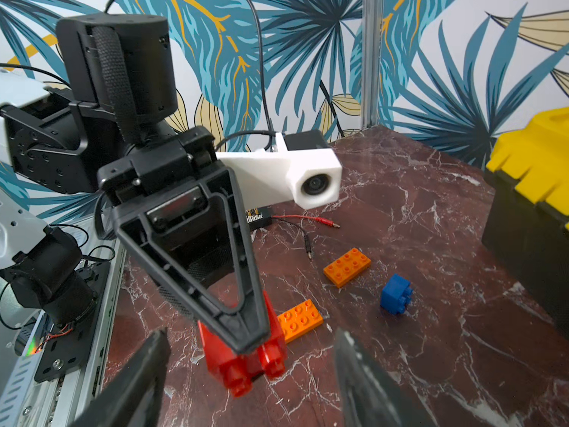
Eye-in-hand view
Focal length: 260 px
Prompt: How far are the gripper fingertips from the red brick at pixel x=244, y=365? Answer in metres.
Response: 0.029 metres.

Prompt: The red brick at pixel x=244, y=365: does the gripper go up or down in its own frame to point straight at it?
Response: Down.

